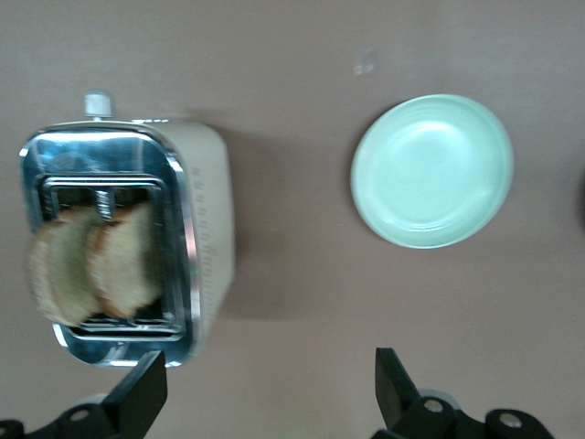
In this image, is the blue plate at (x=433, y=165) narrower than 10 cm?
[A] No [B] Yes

A

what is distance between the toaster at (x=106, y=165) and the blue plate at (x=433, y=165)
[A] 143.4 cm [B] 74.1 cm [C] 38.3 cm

C

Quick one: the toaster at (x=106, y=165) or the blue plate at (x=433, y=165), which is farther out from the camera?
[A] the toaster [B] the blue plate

B

